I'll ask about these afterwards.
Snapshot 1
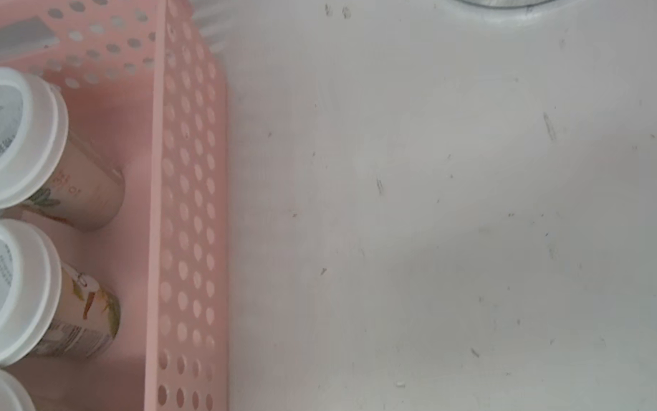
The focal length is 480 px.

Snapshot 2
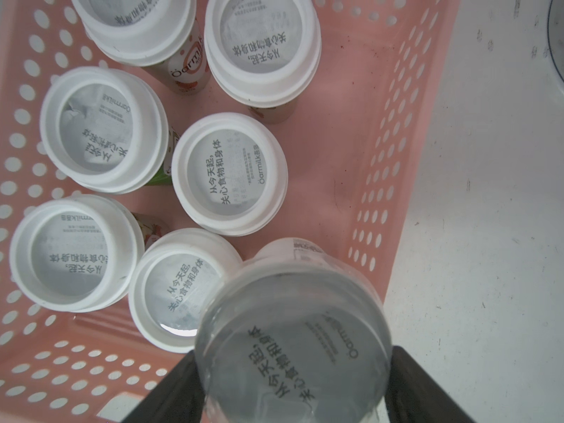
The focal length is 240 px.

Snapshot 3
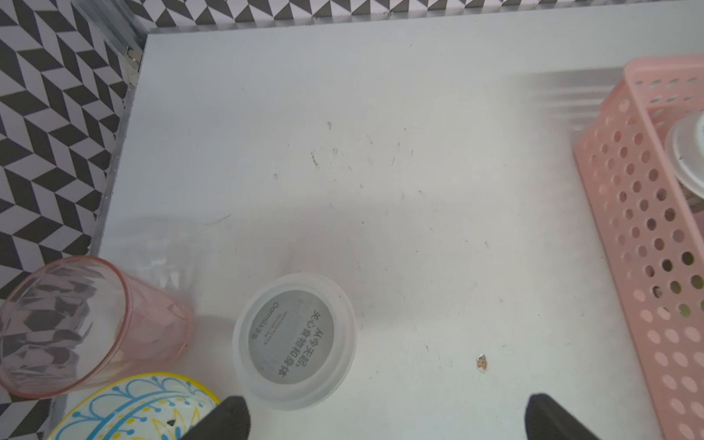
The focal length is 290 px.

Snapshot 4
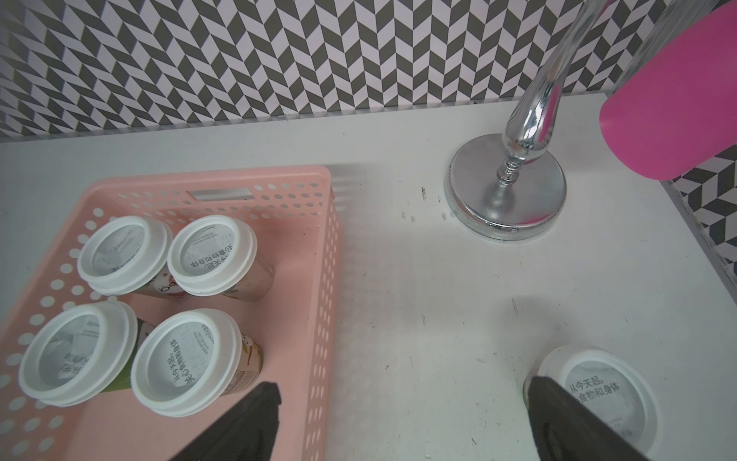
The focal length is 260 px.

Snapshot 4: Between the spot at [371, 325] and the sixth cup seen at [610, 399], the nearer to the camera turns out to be the sixth cup seen at [610, 399].
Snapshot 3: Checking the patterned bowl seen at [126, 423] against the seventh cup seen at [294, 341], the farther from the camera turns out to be the patterned bowl.
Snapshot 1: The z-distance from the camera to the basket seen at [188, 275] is 9.6 in.
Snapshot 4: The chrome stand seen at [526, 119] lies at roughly 10.1 in from the camera.
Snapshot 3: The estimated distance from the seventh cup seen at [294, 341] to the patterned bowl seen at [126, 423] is 5.3 in.
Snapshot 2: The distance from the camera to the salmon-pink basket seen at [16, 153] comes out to 6.2 in.
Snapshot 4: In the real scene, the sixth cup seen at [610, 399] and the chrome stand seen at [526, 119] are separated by 9.1 in, point to point.
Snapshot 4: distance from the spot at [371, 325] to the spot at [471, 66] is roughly 14.7 in
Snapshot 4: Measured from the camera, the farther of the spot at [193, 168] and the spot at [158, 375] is the spot at [193, 168].
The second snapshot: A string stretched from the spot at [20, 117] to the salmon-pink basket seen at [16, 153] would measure 0.9 in.
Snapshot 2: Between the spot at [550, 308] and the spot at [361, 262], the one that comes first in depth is the spot at [361, 262].
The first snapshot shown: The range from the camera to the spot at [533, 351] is 9.3 in.
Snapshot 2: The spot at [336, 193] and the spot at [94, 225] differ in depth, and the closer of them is the spot at [94, 225].
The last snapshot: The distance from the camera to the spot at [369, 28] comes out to 13.4 in.
